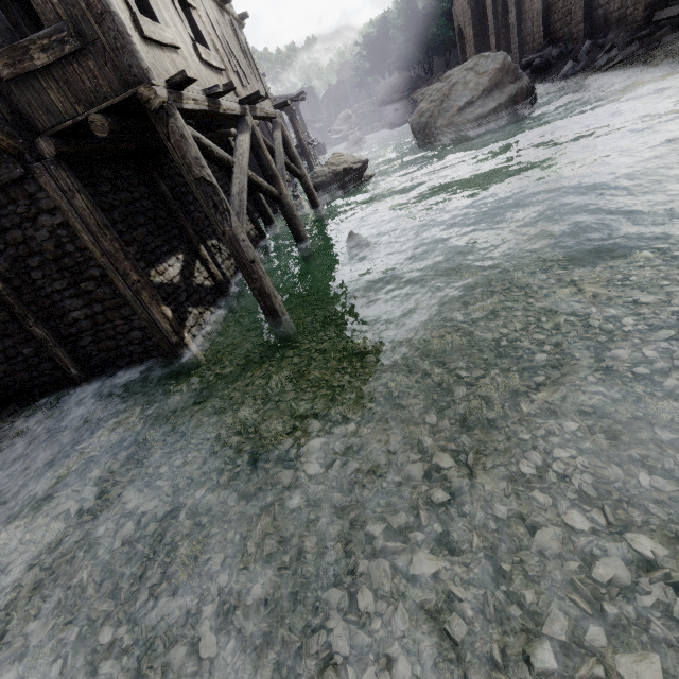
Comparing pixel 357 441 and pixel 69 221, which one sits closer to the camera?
pixel 357 441

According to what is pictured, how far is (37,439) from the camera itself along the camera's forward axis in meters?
6.76

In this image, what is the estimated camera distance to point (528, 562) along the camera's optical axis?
2.77m

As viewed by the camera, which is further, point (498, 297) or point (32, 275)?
point (32, 275)

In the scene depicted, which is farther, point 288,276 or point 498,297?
point 288,276

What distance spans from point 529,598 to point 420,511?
1029 millimetres

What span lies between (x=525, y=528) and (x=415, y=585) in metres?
1.08

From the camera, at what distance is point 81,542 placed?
14.4 ft

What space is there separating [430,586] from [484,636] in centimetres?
48

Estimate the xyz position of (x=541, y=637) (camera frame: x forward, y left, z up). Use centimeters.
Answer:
(238, -142, -209)

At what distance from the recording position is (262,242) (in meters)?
13.6

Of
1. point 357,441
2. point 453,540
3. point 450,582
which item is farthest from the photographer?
point 357,441

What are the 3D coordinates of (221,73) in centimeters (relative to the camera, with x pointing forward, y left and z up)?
(841, 293, 659)

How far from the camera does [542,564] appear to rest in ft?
8.94

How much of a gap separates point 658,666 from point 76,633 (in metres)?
4.91

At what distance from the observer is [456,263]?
7.70 m

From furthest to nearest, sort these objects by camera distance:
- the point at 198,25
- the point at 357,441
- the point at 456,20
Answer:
1. the point at 456,20
2. the point at 198,25
3. the point at 357,441

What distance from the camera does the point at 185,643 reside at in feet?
10.1

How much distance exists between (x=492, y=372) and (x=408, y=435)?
4.75ft

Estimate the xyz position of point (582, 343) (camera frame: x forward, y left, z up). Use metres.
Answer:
(4.50, -3.22, -0.05)

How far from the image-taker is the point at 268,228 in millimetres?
15586

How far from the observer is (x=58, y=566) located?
164 inches

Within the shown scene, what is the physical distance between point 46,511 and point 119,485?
1.12m
